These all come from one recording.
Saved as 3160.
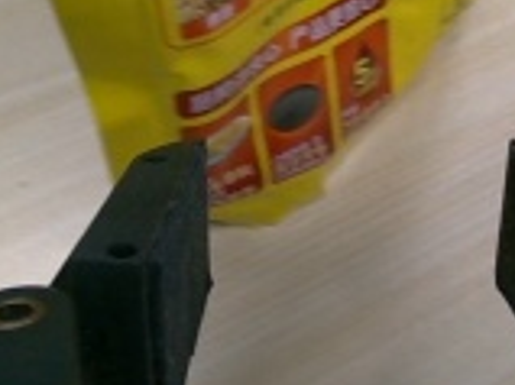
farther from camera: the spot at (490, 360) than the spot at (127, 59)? Yes.
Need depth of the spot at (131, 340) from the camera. 3.2 inches.
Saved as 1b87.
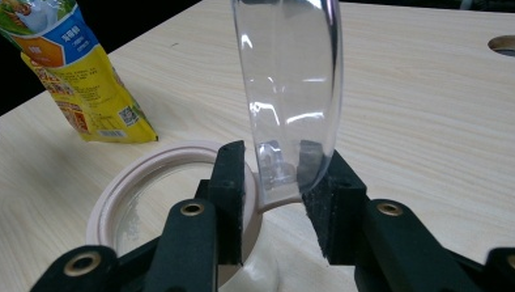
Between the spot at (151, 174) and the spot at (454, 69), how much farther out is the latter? 6.2 inches.
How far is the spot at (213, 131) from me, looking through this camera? 11.8 inches.
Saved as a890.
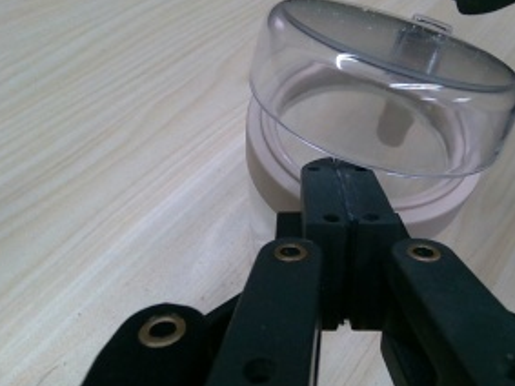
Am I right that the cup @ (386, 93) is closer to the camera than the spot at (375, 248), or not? No.
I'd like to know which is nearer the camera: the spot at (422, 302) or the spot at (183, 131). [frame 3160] The spot at (183, 131).
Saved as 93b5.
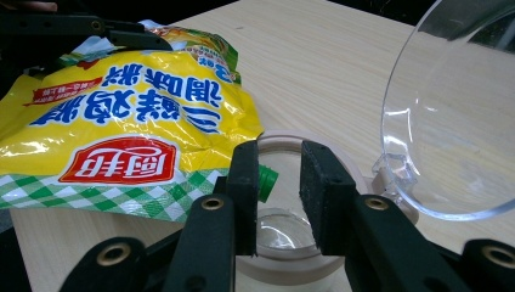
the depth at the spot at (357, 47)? 16.1 inches.
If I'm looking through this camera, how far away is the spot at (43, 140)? 4.8 inches.
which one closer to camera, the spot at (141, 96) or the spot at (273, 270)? The spot at (273, 270).
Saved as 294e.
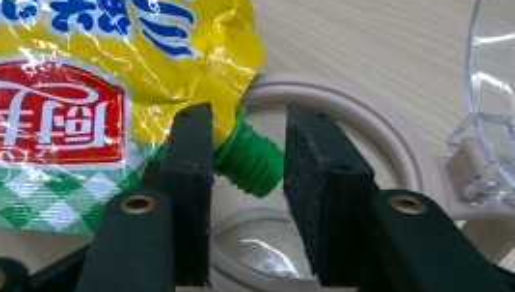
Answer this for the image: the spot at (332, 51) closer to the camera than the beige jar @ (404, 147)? No.
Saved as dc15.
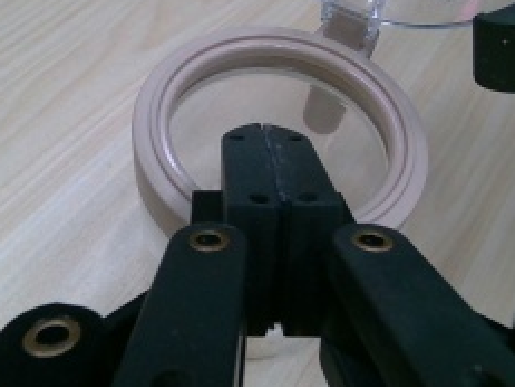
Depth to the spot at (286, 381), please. 7.3 inches.
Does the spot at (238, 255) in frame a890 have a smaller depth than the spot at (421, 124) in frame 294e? Yes.
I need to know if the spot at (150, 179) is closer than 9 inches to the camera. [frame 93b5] Yes.
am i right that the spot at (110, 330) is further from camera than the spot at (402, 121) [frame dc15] No.
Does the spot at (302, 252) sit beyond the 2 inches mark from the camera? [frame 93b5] Yes.
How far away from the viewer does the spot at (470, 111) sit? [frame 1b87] 10.3 inches.
